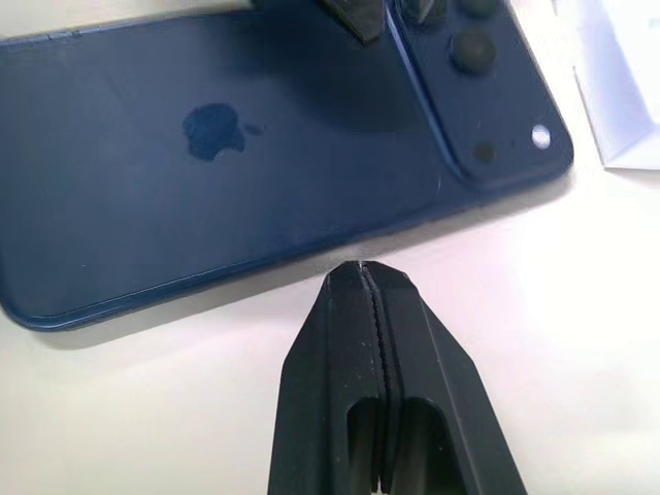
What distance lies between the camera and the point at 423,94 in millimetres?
132

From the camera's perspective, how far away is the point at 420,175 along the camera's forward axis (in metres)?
0.126

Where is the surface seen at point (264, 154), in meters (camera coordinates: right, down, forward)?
(-0.018, -0.028, 0.120)

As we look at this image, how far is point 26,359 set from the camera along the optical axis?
0.341 ft

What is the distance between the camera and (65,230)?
107 millimetres

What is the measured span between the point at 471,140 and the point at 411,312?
81 mm

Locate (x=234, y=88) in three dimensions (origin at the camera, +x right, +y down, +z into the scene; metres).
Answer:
(-0.028, -0.049, 0.125)

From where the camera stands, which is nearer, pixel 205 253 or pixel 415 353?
pixel 415 353

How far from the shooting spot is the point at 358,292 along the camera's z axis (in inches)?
3.13

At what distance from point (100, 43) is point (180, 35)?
0.024m

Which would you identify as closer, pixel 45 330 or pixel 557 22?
pixel 45 330

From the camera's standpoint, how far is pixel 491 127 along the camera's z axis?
0.436 feet

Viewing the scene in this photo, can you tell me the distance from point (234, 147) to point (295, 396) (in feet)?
0.267

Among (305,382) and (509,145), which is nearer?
(305,382)

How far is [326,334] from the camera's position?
6.8 cm

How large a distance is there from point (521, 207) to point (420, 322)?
93mm

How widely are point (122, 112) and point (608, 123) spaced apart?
0.545 feet

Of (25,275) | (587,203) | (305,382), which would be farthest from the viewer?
(587,203)

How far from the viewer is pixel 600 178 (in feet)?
0.488

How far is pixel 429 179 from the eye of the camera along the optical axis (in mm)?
127

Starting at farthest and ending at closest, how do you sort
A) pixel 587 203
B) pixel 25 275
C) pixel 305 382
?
pixel 587 203
pixel 25 275
pixel 305 382

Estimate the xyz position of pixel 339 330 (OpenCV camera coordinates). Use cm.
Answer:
(0.3, 1.4, 6.8)

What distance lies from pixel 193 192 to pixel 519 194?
0.106 metres
